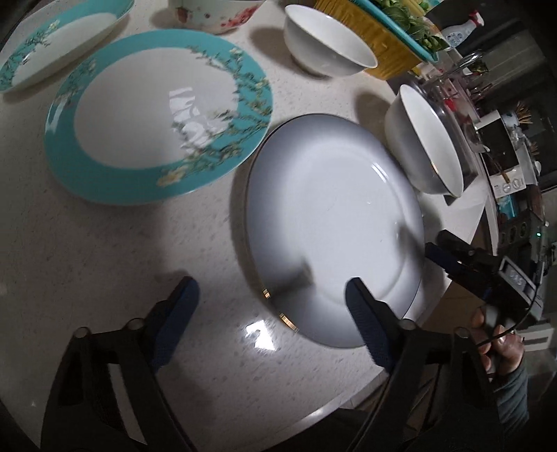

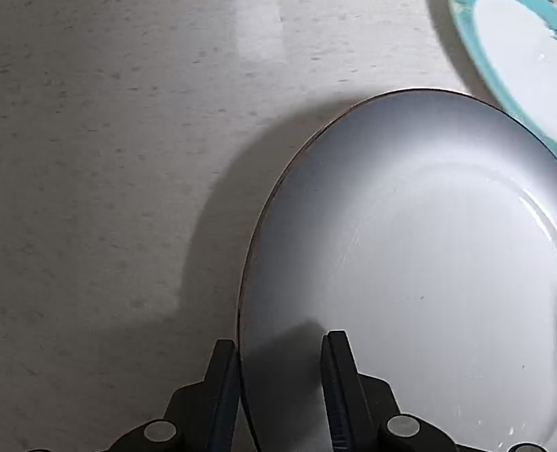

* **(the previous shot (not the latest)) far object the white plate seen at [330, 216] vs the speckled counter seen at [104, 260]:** The white plate
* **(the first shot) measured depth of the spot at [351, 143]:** 18.8 cm
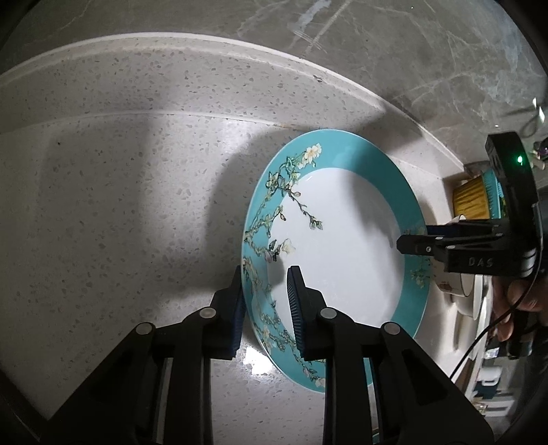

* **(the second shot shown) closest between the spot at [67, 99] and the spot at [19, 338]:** The spot at [19, 338]
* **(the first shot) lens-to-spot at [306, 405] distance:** 12.5 cm
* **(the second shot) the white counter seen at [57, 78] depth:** 14.8 cm
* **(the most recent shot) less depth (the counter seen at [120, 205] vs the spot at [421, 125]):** The counter seen at [120, 205]
